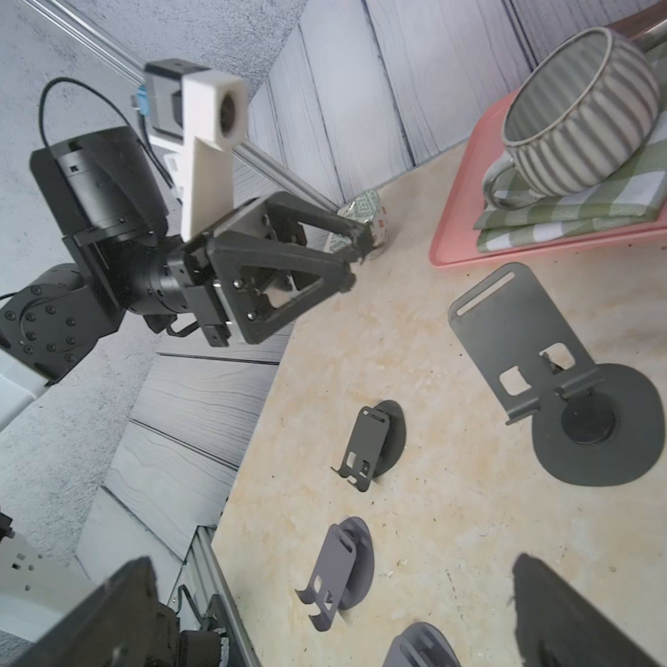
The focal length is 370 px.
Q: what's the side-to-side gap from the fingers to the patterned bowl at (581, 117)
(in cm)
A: right: 17 centimeters
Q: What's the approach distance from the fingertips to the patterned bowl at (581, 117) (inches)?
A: 9 inches
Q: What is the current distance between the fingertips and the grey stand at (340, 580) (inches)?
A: 13 inches
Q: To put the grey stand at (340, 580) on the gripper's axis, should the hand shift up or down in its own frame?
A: down
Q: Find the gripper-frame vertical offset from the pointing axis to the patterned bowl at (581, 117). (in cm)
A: up: 11 centimeters
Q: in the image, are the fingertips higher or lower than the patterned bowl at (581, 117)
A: lower
